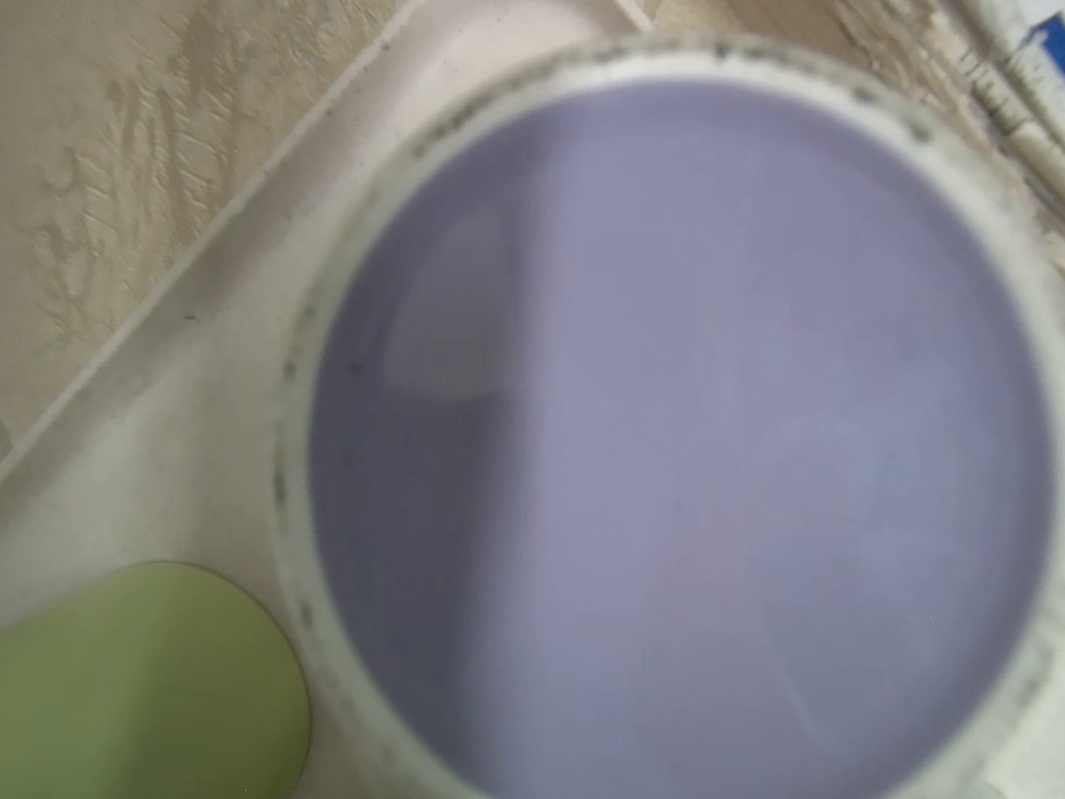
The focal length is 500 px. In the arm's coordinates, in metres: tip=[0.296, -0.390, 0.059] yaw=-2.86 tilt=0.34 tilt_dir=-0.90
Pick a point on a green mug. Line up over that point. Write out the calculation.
Green mug: pixel (102, 702)
Where the gripper would land: (609, 567)
Offset right in the picture ≈ -0.102 m
Offset up in the picture ≈ -0.012 m
Picture right, in the arm's axes = (cos(yaw), sin(yaw)) = (cos(-2.86), sin(-2.86)) = (-0.961, -0.278)
Picture up, in the arm's axes = (-sin(yaw), cos(yaw)) = (0.278, -0.961)
Move = offset right × picture right + offset up × picture up = -0.102 × (-0.961, -0.278) + (-0.012) × (0.278, -0.961) = (0.095, 0.040) m
Goal = tip + move = (0.296, -0.390) + (0.095, 0.040) = (0.391, -0.350) m
Length of the move = √(0.095² + 0.040²) = 0.103 m
Lined up before moving (within 0.02 m)? 0.103 ≥ 0.02, so no
